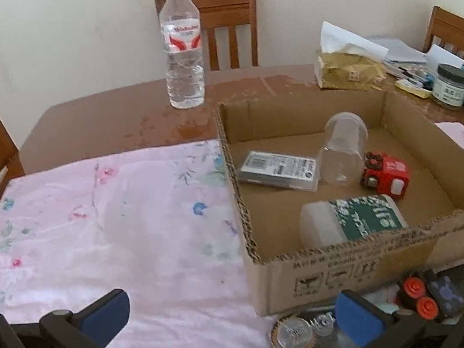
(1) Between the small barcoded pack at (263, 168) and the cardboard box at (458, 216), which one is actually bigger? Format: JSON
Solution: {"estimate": "cardboard box"}
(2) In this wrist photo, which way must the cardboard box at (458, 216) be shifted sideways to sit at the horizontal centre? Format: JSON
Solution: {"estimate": "left"}
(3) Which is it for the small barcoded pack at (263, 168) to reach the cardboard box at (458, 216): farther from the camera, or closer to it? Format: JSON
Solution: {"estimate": "closer"}
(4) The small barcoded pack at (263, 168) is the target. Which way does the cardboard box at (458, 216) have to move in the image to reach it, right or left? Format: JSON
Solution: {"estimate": "left"}
